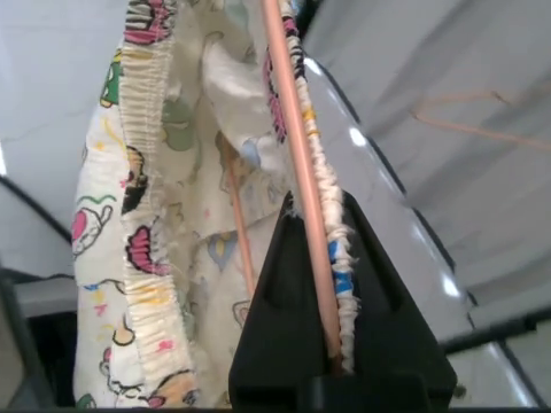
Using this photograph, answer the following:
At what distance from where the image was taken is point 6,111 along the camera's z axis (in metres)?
1.201

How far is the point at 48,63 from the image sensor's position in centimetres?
134.7

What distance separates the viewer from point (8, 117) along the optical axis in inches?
46.97

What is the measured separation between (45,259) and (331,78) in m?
1.497

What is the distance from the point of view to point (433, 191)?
1.537 metres

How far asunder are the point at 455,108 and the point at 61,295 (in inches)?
55.02

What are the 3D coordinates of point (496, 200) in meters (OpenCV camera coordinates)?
(0.824, -0.024, 1.355)

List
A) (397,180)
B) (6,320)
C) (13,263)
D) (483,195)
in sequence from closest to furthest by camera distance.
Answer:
(6,320), (13,263), (483,195), (397,180)

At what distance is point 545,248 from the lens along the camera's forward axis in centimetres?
121.4

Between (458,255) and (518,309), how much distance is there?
1.016 feet

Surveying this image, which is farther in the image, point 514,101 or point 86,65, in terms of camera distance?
point 86,65

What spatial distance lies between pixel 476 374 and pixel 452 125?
941mm

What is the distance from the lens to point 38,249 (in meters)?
1.040

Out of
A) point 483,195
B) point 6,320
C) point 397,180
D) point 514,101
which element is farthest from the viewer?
point 397,180

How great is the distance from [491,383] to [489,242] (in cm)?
52.6

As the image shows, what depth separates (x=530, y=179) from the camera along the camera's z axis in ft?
4.062

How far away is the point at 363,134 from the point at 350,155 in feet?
0.517

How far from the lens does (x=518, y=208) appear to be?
1298 millimetres

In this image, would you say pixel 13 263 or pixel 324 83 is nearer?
pixel 13 263

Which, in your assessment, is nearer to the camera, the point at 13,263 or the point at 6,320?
the point at 6,320

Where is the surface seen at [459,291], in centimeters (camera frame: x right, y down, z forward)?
(75.7, 35.1, 149.9)

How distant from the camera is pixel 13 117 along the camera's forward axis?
3.930 feet

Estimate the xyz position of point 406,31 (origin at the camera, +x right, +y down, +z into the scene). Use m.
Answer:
(0.527, -0.702, 1.466)
